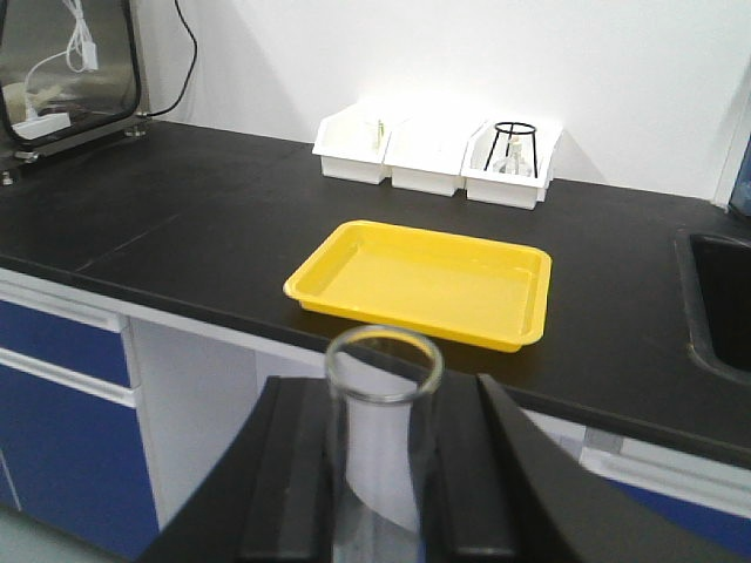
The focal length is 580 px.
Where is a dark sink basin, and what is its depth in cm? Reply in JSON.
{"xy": [716, 260], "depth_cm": 96.3}
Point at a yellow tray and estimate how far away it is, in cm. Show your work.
Location: (467, 290)
Edges: (304, 263), (546, 304)
Span in the image = sqrt((546 - 304)**2 + (304 - 263)**2) = 245 px
Real span ~ 33.3 cm
Depth = focal length * real span / span in the image = 580 * 33.3 / 245 = 78.8 cm
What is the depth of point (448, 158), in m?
1.328
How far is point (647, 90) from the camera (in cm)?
115.2
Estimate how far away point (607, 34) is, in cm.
113.8
